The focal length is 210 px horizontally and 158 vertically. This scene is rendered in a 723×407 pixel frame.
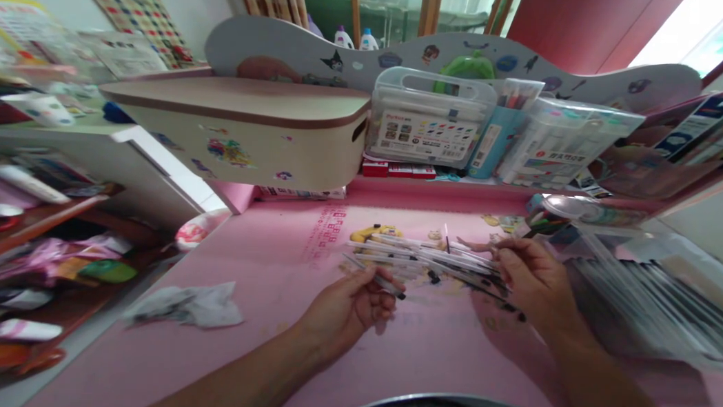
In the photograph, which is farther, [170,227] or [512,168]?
[170,227]

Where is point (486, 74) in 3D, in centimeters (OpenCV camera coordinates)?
(17.1, -23.9, 24.7)

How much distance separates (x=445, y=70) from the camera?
26.3cm

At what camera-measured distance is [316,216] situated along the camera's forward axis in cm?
47.5

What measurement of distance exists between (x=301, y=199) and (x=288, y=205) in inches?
1.22

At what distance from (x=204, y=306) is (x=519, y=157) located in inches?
19.09

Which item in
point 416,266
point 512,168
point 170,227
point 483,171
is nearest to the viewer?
point 512,168

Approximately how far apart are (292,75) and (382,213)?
350 millimetres

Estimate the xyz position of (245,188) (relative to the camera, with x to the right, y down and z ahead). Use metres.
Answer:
(-0.219, -0.043, 0.475)

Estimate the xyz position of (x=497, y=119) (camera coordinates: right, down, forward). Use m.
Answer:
(0.183, -0.152, 0.247)

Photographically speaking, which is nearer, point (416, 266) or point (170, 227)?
point (416, 266)

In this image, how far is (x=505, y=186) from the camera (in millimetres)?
311

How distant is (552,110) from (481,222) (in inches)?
12.07

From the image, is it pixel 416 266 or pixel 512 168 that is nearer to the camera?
pixel 512 168

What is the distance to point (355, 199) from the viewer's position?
50.7 cm

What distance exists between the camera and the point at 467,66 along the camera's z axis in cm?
24.5

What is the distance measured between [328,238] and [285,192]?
192mm

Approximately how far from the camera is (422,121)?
0.894 ft

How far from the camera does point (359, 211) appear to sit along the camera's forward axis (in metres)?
0.480

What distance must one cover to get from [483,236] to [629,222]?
0.853 feet

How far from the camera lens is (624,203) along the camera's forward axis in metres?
0.283

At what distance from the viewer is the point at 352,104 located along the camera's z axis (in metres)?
0.245

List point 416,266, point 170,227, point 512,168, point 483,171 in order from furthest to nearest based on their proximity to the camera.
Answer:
1. point 170,227
2. point 416,266
3. point 483,171
4. point 512,168
